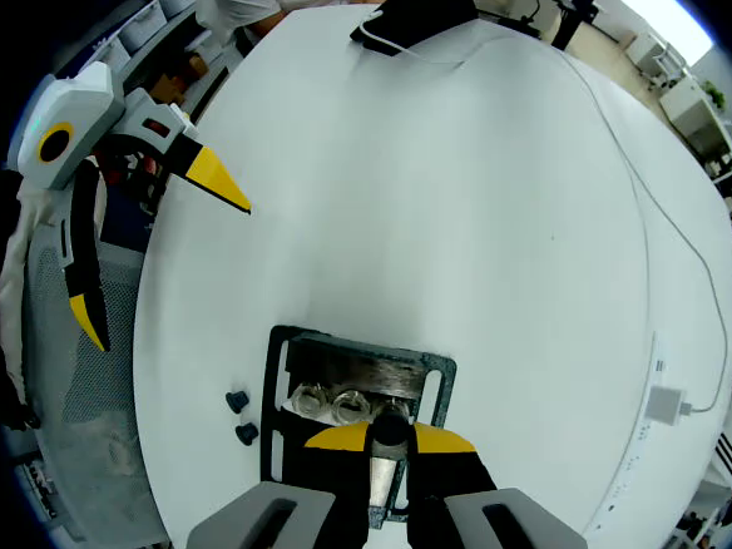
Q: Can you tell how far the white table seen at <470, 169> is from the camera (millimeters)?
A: Approx. 201 mm.
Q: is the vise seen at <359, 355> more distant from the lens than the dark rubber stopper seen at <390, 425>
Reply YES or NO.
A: YES.
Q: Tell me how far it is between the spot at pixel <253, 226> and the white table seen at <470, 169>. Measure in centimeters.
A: Approx. 18.7 cm.
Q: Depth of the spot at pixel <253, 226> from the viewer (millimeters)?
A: Approx. 206 mm.
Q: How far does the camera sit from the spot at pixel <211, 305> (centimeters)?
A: Approx. 19.8 cm.
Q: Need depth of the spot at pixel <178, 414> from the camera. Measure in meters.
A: Approx. 0.184 m.
